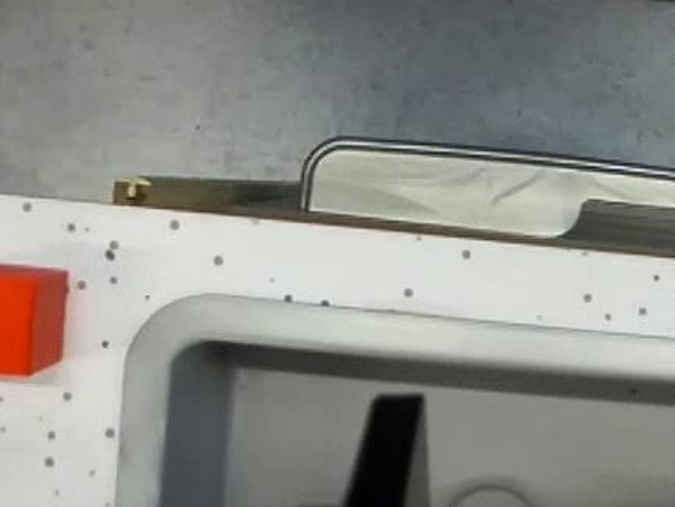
How far from the surface at (544,217) is the surface at (88,418)? A rough figure will do.
8 inches
Which is more close to camera, the sink at (502,323) or the surface at (552,395)?
the sink at (502,323)
Which is further into the scene, the surface at (385,35) or the surface at (88,418)?
the surface at (385,35)
Compute the depth of the surface at (27,481) in camera coordinates. A rough figure will do.
16 inches
